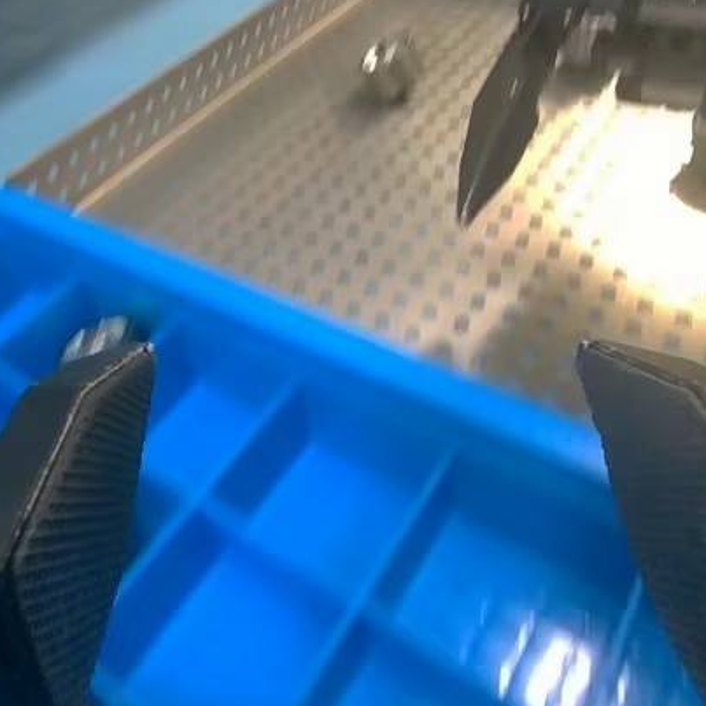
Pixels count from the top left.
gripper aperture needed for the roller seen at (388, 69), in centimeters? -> 3.5 cm
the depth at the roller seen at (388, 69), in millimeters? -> 403 mm
